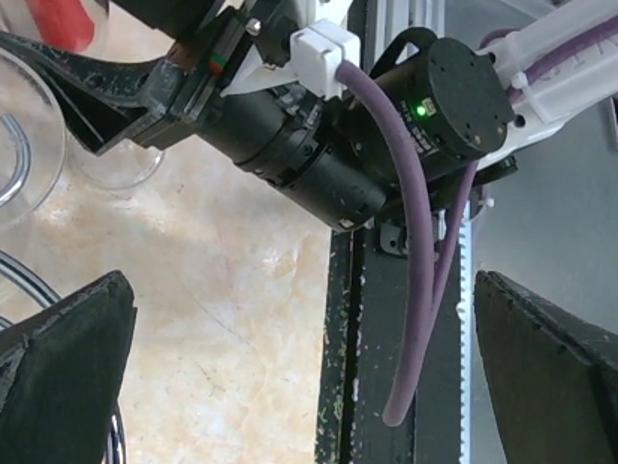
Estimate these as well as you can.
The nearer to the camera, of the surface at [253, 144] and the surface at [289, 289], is the surface at [253, 144].
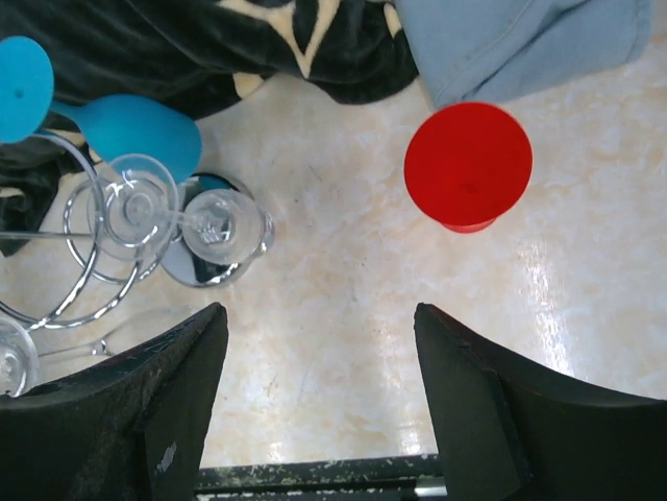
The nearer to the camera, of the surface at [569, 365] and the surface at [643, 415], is the surface at [643, 415].
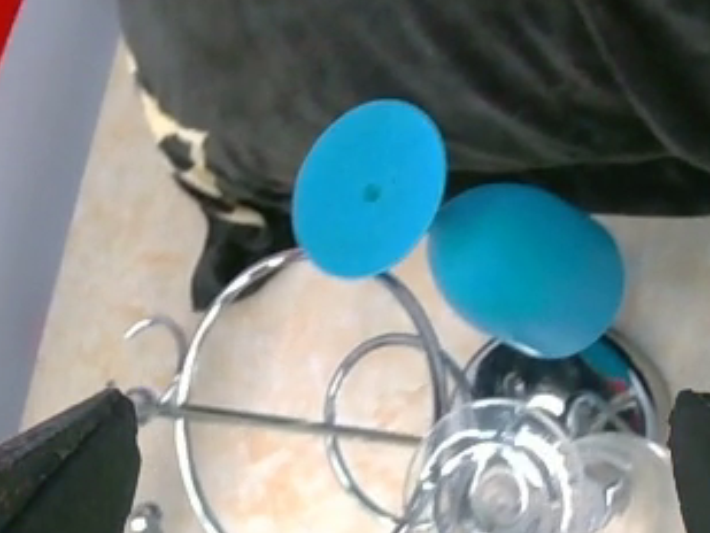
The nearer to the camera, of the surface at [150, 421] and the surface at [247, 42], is the surface at [247, 42].
